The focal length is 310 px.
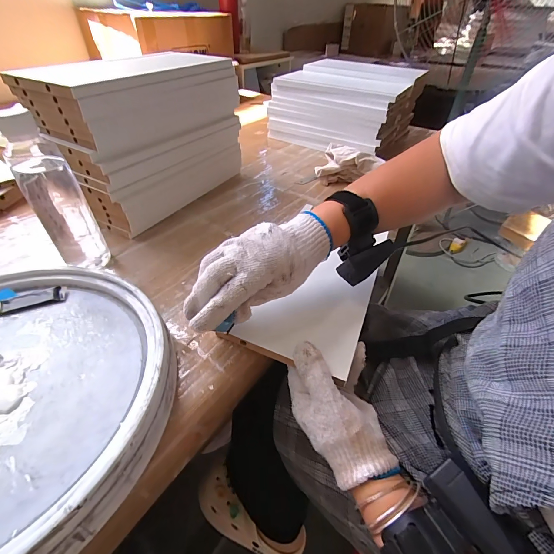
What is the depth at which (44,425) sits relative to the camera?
0.787 ft

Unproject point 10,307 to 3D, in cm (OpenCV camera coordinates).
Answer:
(-28.3, 3.3, 32.6)

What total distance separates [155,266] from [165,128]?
0.215 m

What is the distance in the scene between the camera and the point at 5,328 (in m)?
0.309

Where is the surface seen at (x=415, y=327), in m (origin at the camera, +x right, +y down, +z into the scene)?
(0.198, 0.072, 0.438)

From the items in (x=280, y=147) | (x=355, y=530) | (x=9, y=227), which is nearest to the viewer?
(x=355, y=530)

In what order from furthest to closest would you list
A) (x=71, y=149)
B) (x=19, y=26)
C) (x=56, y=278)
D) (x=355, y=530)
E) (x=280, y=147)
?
(x=19, y=26), (x=280, y=147), (x=71, y=149), (x=56, y=278), (x=355, y=530)

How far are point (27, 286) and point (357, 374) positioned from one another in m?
0.386

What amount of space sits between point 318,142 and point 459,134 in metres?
0.527

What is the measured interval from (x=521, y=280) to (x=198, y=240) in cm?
39.0

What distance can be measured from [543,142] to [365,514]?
1.073 ft

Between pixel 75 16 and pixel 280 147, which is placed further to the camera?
pixel 75 16

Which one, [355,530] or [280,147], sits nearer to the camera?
[355,530]

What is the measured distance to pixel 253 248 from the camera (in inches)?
10.94

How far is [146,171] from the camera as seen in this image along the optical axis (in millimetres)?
454

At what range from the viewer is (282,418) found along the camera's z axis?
1.181ft

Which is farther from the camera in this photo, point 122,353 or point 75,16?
point 75,16

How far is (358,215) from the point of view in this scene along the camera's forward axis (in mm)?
320

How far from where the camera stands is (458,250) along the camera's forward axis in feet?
5.921

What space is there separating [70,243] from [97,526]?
0.317 m

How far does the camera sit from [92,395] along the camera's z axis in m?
0.257

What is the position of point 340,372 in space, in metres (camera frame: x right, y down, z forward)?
(0.061, 0.091, 0.295)

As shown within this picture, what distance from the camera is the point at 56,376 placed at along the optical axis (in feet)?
0.887
